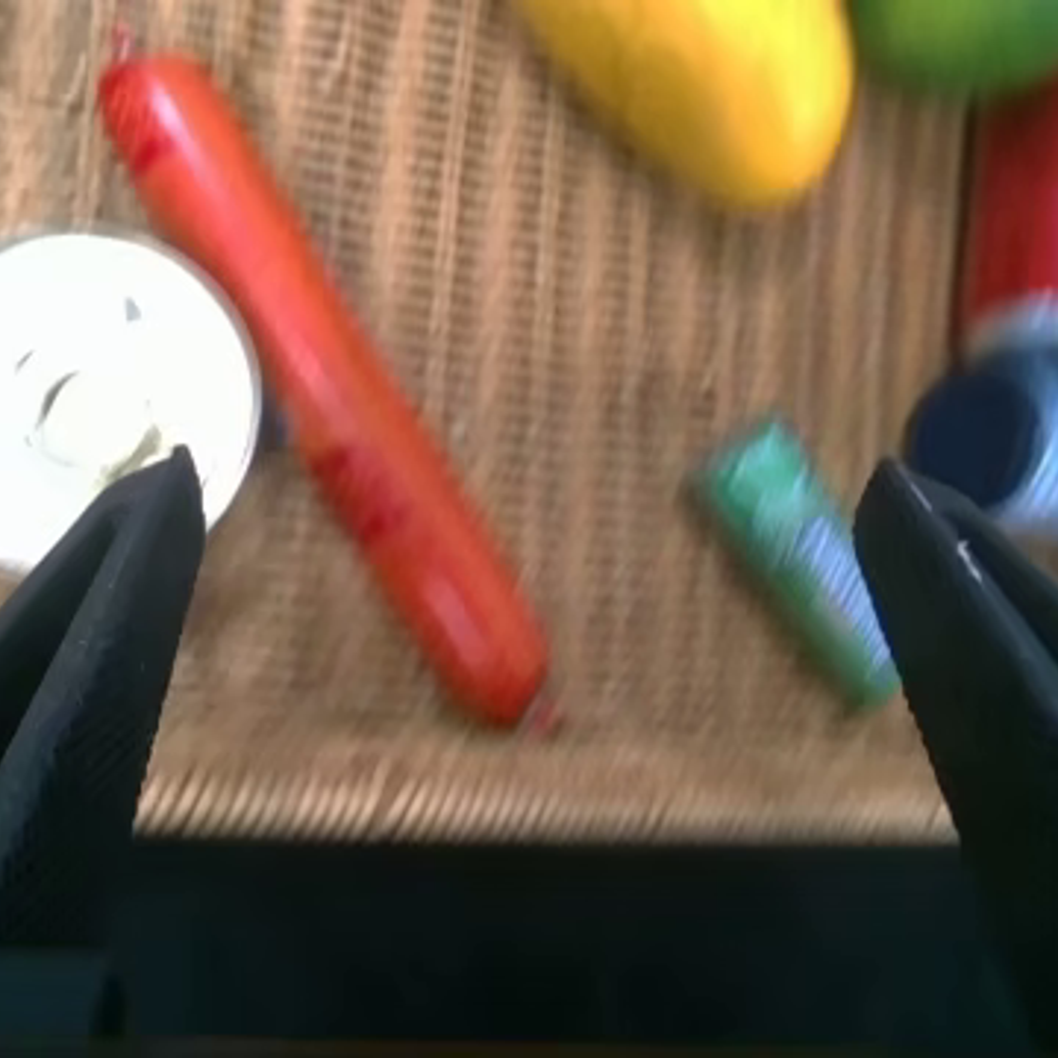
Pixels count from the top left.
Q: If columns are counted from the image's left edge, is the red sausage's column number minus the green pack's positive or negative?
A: Negative.
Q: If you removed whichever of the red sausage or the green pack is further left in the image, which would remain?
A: The green pack.
